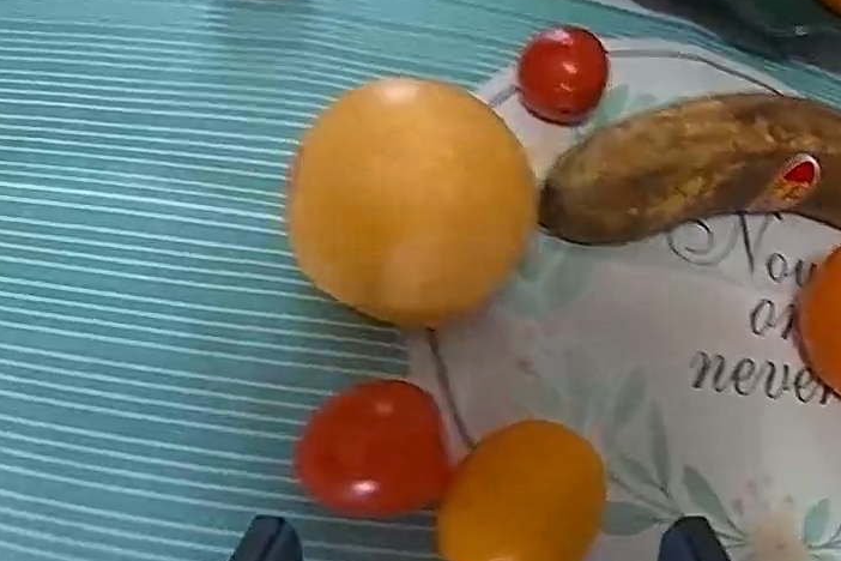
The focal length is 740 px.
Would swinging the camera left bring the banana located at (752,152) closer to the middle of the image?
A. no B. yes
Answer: A
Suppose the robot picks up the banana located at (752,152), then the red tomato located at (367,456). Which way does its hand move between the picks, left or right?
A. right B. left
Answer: B
